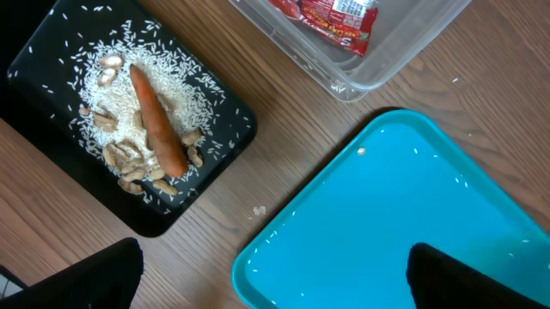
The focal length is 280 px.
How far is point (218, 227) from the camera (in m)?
0.34
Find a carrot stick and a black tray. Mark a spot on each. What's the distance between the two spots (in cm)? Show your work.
Carrot stick: pixel (163, 138), depth ≈ 30.0 cm
Black tray: pixel (29, 106), depth ≈ 32.2 cm
Gap across the image ≈ 17.1 cm
Depth gap = 32.2 - 30.0 = 2.2 cm
Distance = √(gap across the image² + depth gap²) = √(17.1² + 2.2²) = 17.2 cm
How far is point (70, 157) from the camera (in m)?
0.32
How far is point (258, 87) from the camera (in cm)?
31.2
